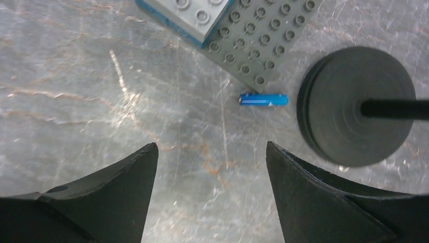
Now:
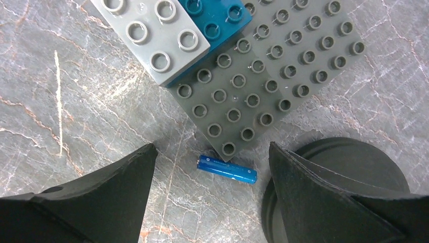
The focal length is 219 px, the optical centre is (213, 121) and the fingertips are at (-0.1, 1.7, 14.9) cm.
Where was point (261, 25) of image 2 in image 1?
out of view
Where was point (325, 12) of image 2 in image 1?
out of view
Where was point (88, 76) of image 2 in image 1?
[139, 61]
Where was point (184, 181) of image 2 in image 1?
[233, 120]
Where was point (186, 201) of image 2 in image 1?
[240, 135]
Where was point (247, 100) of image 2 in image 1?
[261, 40]
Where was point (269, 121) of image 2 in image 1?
[282, 50]
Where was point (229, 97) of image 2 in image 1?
[247, 42]
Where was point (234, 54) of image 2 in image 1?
[241, 9]
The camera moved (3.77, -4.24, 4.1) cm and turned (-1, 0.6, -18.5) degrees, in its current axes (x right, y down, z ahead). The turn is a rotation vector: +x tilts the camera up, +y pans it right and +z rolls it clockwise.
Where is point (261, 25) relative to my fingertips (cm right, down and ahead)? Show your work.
Match in image 1: out of view, so can't triangulate
Depth by eye ≈ 14.0 cm
Right of the camera = (x − centre x) × depth ÷ focal length = (261 − 213) × 14.0 ÷ 219 = 3.1 cm
Down from the camera = (y − centre y) × depth ÷ focal length = (25 − 121) × 14.0 ÷ 219 = -6.1 cm
From the fingertips = (right, down, depth) − fingertips = (3.1, -6.1, 14.0) − (-0.1, 1.7, 14.9) = (3.2, -7.8, -0.9) cm
If I closed now, would that point be between the fingertips? no
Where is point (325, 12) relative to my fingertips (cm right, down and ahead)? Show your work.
Match in image 1: out of view, so can't triangulate
Depth by eye ≈ 14.8 cm
Right of the camera = (x − centre x) × depth ÷ focal length = (325 − 213) × 14.8 ÷ 219 = 7.6 cm
Down from the camera = (y − centre y) × depth ÷ focal length = (12 − 121) × 14.8 ÷ 219 = -7.4 cm
From the fingertips = (right, down, depth) − fingertips = (7.6, -7.4, 14.8) − (-0.1, 1.7, 14.9) = (7.7, -9.1, -0.1) cm
If I closed now, would that point be between the fingertips? no
